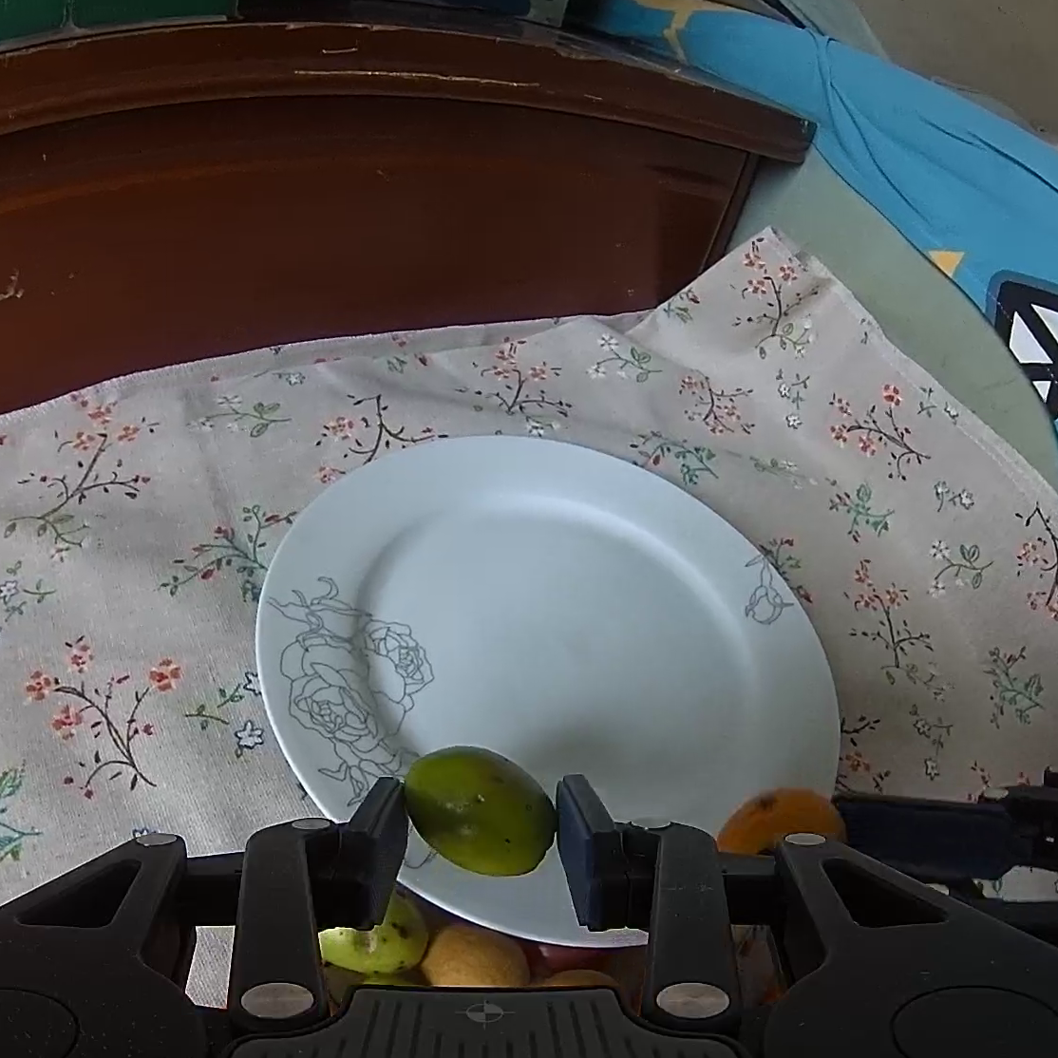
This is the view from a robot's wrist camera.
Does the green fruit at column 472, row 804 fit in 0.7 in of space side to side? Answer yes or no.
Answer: No.
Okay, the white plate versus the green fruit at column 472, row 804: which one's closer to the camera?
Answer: In the depth comparison of the white plate and the green fruit at column 472, row 804, the closer one is the green fruit.
